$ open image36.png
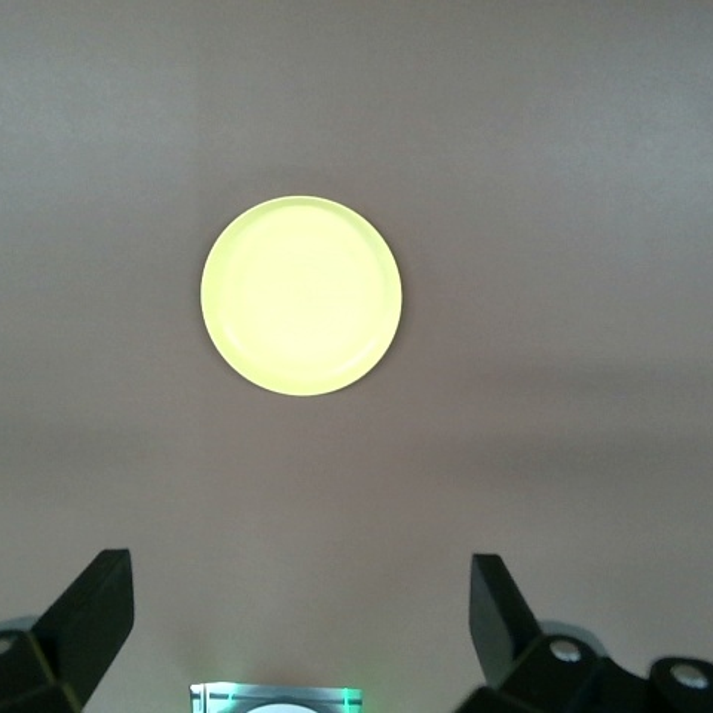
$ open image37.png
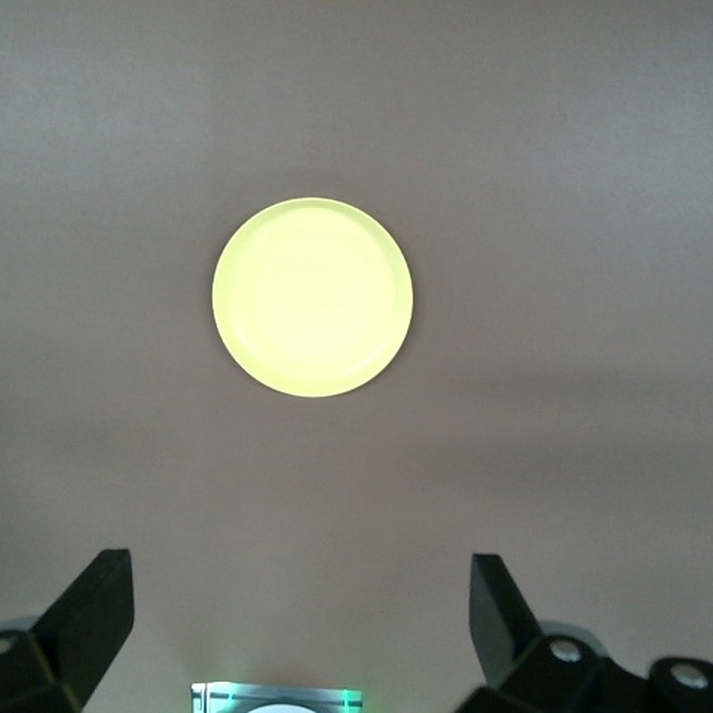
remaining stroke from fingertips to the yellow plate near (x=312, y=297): 0.39 m
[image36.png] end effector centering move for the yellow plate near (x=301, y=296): 0.03 m to the left / 0.07 m up
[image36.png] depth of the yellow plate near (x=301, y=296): 0.55 m
